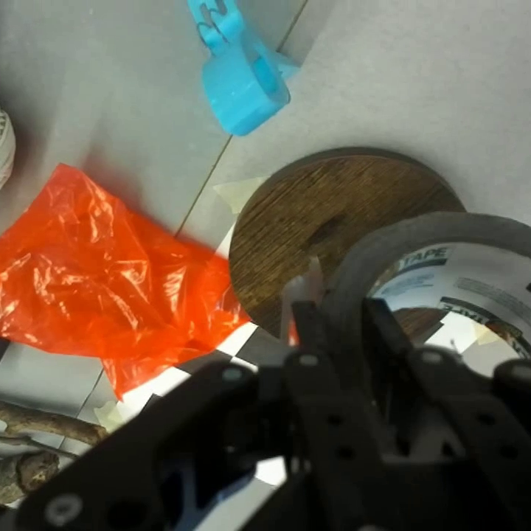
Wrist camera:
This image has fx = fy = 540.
* **distance from camera to the light-blue clip:** 21.5cm
* **the crumpled orange-red plastic bag span across:** 18.0cm
